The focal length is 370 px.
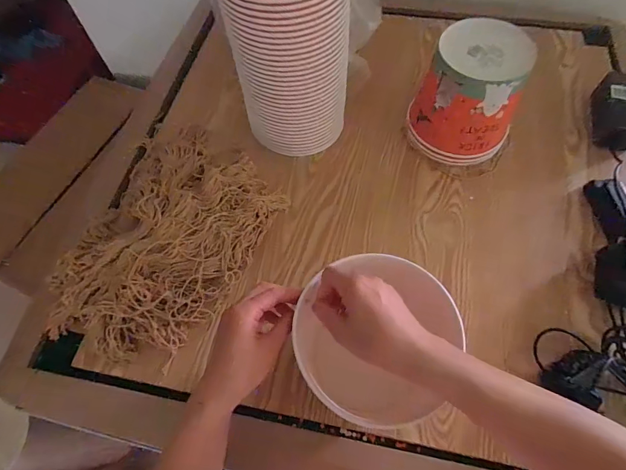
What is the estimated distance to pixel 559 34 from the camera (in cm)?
73.8

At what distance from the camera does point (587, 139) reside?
24.60 inches

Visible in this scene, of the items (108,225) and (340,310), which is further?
(108,225)

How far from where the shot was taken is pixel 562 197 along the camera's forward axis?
1.899 feet

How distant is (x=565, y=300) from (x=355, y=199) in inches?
12.65

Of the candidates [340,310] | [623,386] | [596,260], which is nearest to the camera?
[340,310]

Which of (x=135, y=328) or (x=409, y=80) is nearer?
(x=135, y=328)

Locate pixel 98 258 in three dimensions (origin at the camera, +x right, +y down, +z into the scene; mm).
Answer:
(-280, 30, 485)

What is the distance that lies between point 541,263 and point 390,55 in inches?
18.24

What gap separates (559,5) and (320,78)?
71.6cm

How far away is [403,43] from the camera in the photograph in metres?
0.74

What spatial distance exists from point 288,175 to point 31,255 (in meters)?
0.77

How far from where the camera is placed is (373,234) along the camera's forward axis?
556 mm

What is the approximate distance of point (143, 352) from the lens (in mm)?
479

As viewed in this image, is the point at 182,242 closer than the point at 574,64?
Yes

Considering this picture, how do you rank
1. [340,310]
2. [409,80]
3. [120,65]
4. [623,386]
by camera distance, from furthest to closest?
[120,65] → [409,80] → [623,386] → [340,310]

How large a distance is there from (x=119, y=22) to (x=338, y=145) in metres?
0.94

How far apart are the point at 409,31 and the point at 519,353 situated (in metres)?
0.64

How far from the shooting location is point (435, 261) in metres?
0.53

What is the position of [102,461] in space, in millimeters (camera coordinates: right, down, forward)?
(-395, 424, 696)

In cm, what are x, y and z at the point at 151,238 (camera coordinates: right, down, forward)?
(-21.4, 0.5, 49.0)

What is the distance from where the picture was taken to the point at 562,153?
2.029 feet

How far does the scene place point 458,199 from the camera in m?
0.58
